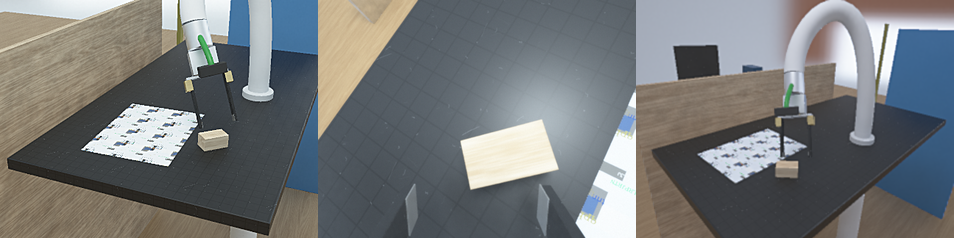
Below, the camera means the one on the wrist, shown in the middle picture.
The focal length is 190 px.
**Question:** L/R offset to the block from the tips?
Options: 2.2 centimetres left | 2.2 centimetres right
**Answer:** 2.2 centimetres right

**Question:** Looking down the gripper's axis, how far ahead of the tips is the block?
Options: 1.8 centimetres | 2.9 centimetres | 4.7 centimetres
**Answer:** 1.8 centimetres

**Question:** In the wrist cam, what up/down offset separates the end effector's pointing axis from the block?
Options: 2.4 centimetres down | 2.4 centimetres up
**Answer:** 2.4 centimetres up

